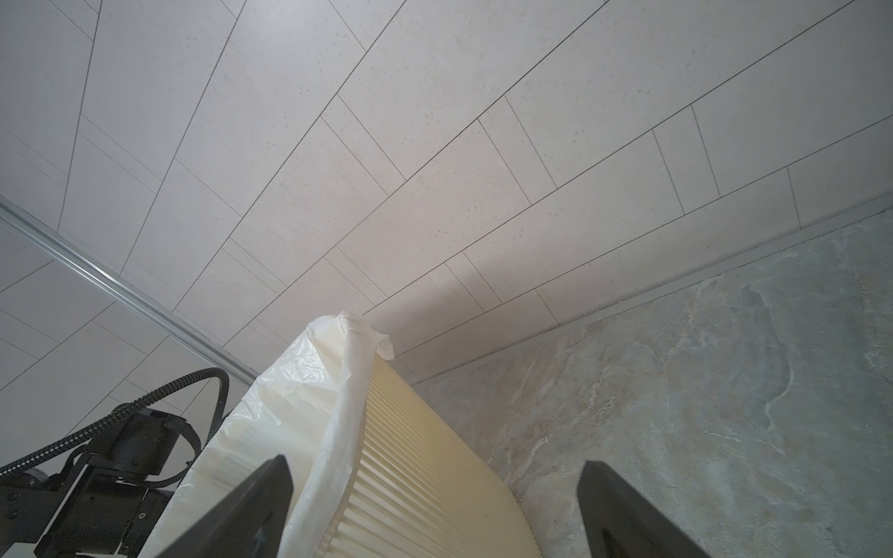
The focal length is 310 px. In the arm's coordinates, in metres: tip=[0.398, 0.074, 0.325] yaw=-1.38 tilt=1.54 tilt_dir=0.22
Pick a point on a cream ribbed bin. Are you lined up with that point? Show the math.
Cream ribbed bin: at (426, 502)
Going straight down, the gripper lands: below the picture
Offset right in the picture ≈ -0.090 m
Offset up in the picture ≈ 0.067 m
Picture right, in the arm's axes = (cos(yaw), sin(yaw)) = (cos(-1.38), sin(-1.38)) = (0.190, -0.982)
Picture up, in the arm's axes = (-sin(yaw), cos(yaw)) = (0.982, 0.190)
Move = offset right × picture right + offset up × picture up = -0.090 × (0.190, -0.982) + 0.067 × (0.982, 0.190) = (0.049, 0.101) m
New position = tip + move = (0.398, 0.074) + (0.049, 0.101) = (0.447, 0.175) m
Length of the move = √(0.049² + 0.101²) = 0.112 m
Lined up (within 0.02 m)? 0.112 ≥ 0.02, so no
